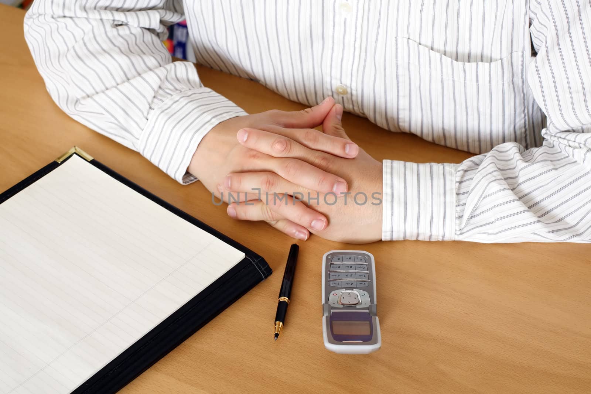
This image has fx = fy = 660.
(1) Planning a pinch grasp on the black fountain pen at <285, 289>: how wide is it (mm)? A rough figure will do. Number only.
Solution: 11
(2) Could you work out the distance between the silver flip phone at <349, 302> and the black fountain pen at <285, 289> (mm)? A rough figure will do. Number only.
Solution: 76
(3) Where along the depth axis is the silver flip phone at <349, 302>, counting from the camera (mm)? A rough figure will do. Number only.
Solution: 771
